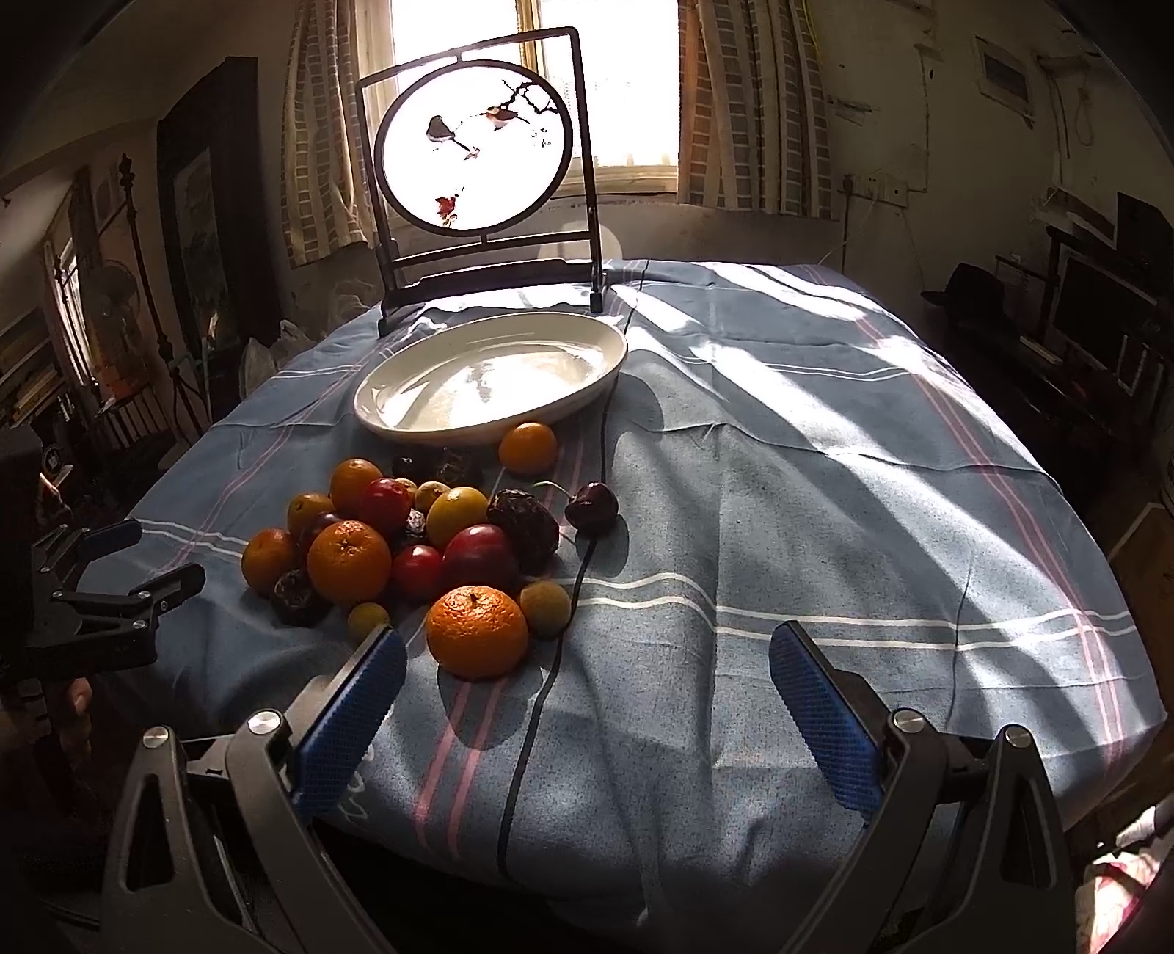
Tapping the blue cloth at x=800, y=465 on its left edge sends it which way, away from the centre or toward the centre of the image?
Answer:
Away from the centre
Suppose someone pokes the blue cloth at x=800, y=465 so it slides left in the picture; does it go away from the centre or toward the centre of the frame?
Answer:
Toward the centre
